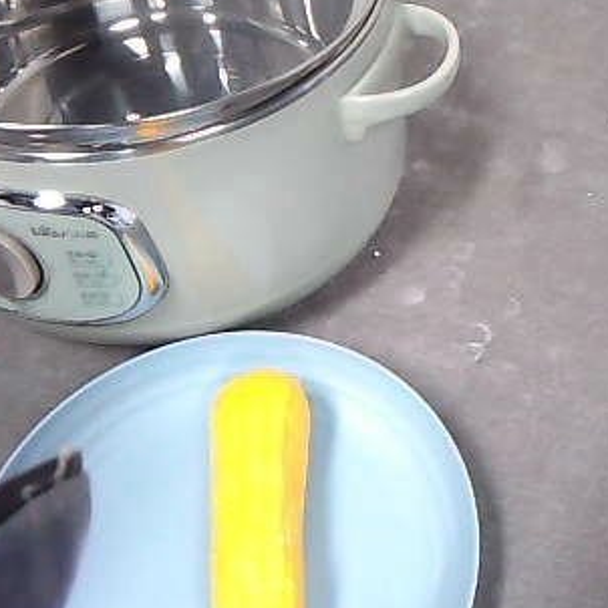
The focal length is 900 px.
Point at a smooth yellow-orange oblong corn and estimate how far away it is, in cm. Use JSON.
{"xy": [262, 405], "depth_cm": 37.2}
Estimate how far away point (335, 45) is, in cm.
36.5
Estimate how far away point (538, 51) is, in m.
0.576
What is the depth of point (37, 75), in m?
0.472
